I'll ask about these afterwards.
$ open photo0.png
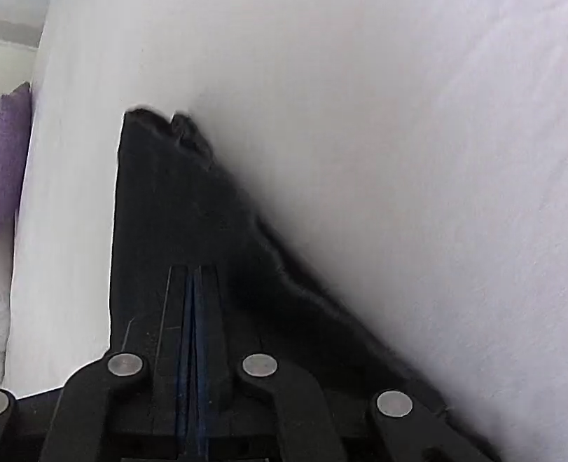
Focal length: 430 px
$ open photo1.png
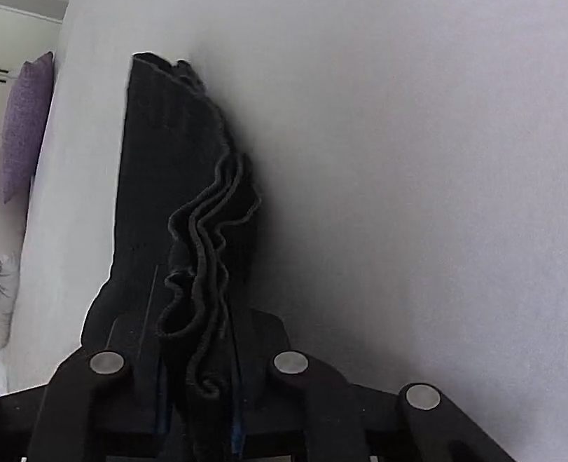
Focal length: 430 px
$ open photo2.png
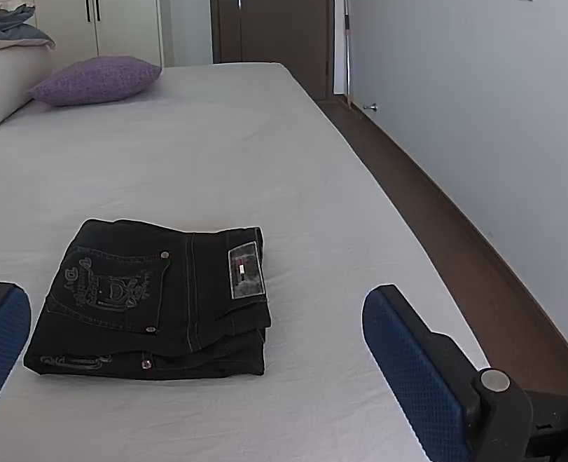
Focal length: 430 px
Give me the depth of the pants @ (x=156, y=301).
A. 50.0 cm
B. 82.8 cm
A.
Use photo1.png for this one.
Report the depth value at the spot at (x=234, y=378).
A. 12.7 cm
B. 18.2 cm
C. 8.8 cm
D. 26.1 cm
C.
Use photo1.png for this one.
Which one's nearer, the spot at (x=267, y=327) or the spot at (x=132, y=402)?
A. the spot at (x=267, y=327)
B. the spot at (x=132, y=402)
B.
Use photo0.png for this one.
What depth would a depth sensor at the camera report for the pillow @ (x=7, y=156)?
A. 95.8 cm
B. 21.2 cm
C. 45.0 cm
A.
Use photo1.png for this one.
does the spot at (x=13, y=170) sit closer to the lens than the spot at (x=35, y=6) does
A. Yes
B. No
A.
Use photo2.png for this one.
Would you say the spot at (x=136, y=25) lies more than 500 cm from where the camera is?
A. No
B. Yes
A.
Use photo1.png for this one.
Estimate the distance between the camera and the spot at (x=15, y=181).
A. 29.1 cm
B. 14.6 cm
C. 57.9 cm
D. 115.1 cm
D.
